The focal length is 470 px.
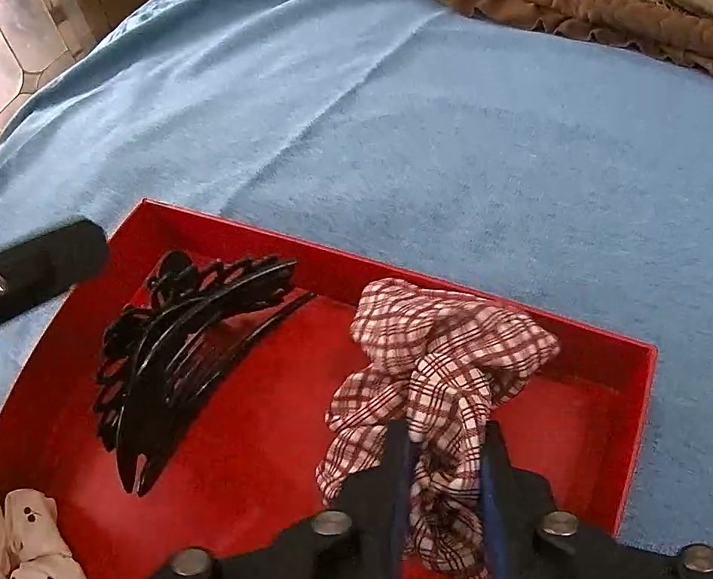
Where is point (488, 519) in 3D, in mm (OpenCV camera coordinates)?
(27, 49, 87)

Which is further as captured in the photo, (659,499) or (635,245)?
(635,245)

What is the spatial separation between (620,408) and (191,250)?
0.679ft

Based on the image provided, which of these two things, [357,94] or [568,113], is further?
[357,94]

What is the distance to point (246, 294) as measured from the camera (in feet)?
0.541

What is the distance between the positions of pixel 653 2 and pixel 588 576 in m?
0.387

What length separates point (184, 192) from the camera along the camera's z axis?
0.269 meters

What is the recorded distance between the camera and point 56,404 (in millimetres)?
191

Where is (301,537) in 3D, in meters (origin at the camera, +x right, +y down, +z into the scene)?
(-0.011, 0.043, 0.073)

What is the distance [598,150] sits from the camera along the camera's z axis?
0.731 feet

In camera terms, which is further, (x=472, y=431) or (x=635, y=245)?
(x=635, y=245)

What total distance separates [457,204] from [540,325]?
0.311 feet

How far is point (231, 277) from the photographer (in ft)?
0.545

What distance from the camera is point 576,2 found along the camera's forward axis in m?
0.290

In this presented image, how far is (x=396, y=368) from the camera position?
0.131 metres

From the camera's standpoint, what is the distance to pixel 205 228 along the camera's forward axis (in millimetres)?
203

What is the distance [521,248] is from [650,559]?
0.508 feet

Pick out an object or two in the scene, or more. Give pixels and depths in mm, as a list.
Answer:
- checked scrunchie (439, 351): 125 mm
